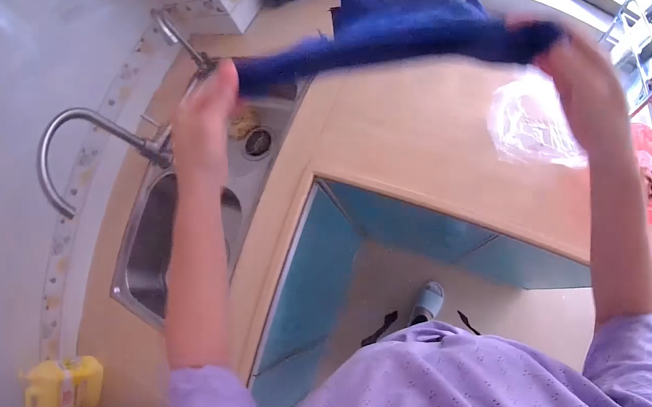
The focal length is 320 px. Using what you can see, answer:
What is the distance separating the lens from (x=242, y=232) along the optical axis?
0.625 m

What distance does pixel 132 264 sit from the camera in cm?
69.7

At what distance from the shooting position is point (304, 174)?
0.615 meters

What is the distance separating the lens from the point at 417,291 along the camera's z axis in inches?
45.64

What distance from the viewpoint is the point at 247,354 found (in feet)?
1.832

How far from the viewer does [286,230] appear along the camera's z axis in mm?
592

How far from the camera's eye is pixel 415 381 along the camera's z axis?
0.236 meters

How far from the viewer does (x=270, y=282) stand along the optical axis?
57.6 cm

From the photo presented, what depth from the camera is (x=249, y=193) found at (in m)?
0.644

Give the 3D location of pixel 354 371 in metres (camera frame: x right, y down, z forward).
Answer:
(0.027, 0.168, 0.283)

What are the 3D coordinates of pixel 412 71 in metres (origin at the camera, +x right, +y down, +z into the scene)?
(0.187, -0.306, 0.653)
